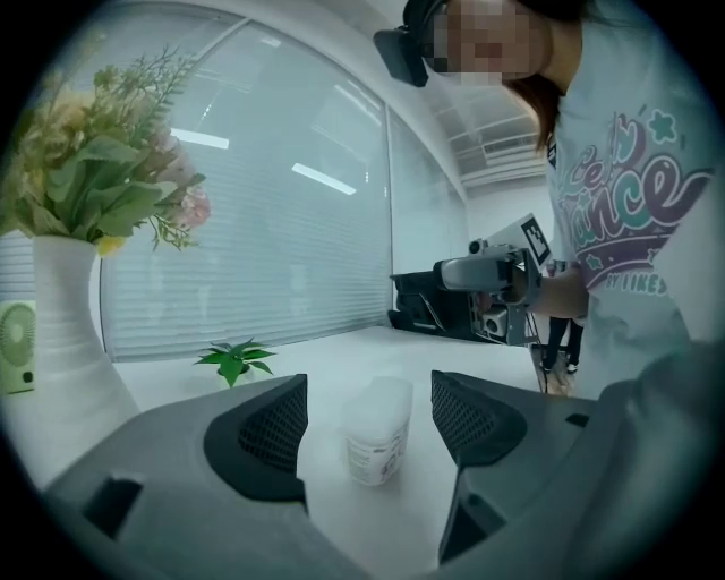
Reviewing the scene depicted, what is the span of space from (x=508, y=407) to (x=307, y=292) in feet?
1.887

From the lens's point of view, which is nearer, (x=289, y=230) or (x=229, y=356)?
(x=229, y=356)

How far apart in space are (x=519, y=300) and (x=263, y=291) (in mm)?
552

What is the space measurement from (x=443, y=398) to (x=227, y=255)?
53.0 centimetres

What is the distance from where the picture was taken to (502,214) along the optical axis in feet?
6.982

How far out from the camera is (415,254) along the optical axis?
43.10 inches

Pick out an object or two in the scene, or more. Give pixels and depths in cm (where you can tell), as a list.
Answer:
- small green plant (233, 360): 19.8 cm
- container (376, 431)

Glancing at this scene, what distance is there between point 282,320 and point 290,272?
0.496 feet

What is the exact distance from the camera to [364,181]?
750 mm

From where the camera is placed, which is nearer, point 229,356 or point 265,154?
point 229,356

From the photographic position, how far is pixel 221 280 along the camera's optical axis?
1.192ft

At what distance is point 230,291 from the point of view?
15.03 inches

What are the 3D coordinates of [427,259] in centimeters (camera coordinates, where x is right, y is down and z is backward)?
(43.8, -22.5, -123.5)

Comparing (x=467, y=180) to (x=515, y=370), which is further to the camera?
(x=467, y=180)

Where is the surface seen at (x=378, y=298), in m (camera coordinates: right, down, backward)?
(0.047, 0.042, -0.825)

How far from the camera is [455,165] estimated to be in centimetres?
213.2

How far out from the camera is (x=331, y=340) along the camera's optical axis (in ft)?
1.734

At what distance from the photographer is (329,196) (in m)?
0.609
